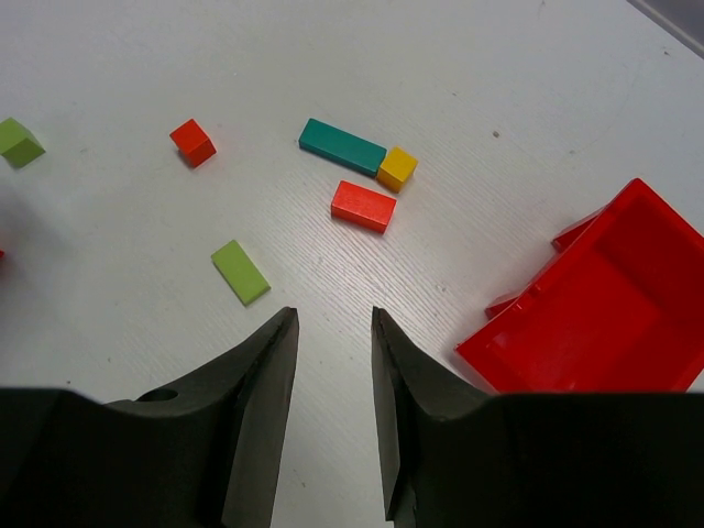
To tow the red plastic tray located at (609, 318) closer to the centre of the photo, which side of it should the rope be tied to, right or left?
left
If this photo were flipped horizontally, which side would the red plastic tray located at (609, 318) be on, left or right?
left
